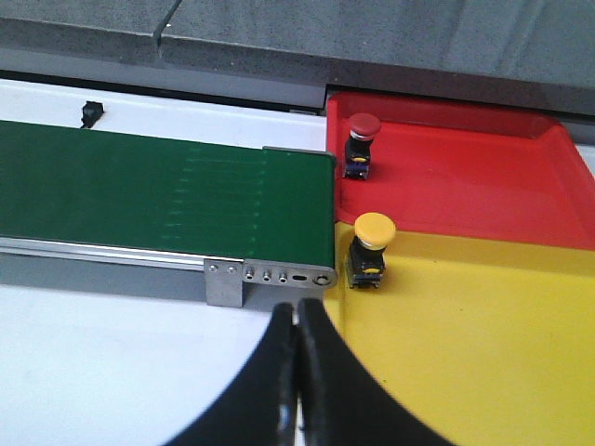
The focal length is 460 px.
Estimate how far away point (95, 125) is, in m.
0.601
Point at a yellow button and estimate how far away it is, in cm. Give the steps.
Location: (375, 228)
Edges: (361, 215), (389, 243)
Size in the image = sqrt((389 - 361)**2 + (243 - 215)**2) = 40 px
Real size ~ 3.6 cm
Distance from the camera = focal length * real size / size in the image = 460 * 3.6 / 40 = 41.4 cm
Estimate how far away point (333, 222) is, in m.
0.427
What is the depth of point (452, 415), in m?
0.374
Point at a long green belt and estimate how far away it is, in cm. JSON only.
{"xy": [172, 203], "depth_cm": 41.9}
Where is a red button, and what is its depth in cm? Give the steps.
Location: (364, 124)
Edges: (349, 122), (380, 127)
Size in the image = sqrt((380 - 349)**2 + (127 - 122)**2) = 31 px
Real size ~ 3.6 cm
Distance from the camera = focal length * real size / size in the image = 460 * 3.6 / 31 = 53.4 cm
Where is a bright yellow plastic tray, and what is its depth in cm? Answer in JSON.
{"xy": [474, 332], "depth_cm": 43.0}
